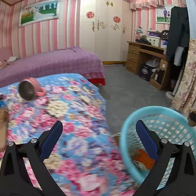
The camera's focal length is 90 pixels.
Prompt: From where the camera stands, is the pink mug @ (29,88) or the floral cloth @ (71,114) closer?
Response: The floral cloth

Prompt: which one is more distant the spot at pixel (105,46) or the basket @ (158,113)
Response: The spot at pixel (105,46)

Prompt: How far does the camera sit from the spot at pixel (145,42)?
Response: 152.3 cm

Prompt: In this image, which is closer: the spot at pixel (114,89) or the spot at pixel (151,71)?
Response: The spot at pixel (114,89)

